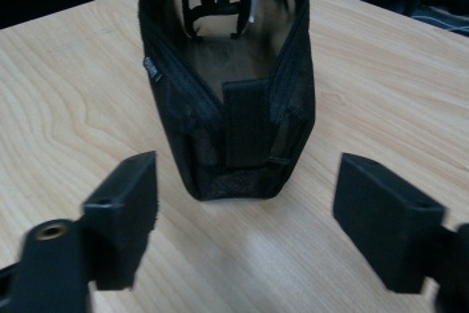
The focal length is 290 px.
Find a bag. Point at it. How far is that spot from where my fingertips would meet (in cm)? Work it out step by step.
Where the fingertips would meet: pixel (240, 176), depth ≈ 11.2 cm
Bag: pixel (250, 129), depth ≈ 11.7 cm
Ahead = object depth − fingertip depth = 11.7 − 11.2 = 0.5 cm
Right of the fingertips ≈ 0.5 cm
Down from the fingertips ≈ -1.8 cm
Distance = √(ahead² + right² + down²) = √(0.5² + 0.5² + (-1.8)²) = 1.9 cm
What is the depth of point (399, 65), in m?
0.27
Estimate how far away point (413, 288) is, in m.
0.07
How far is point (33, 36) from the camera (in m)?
0.30
